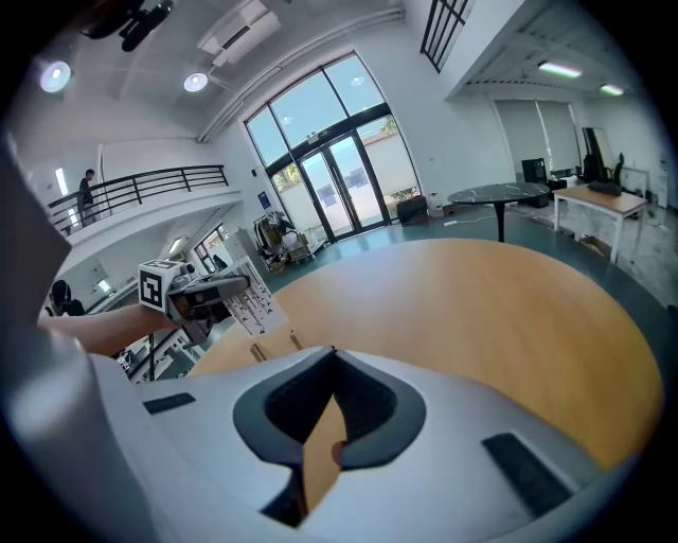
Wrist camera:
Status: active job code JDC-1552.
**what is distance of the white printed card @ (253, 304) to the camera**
26 cm

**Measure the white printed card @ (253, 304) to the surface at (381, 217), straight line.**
387 cm

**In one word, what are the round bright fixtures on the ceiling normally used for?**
Lighting

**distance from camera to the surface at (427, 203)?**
284 cm

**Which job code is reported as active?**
The active job code is JDC-1552.

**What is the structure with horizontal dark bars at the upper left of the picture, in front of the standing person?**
It is a black balcony railing.

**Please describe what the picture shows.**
The picture is a wide-angle view from a gripper over a round wooden table in a bright, high-ceilinged room, with a person's arm and a second device holding a white printed card at the left.

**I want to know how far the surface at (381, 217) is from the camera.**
366 cm

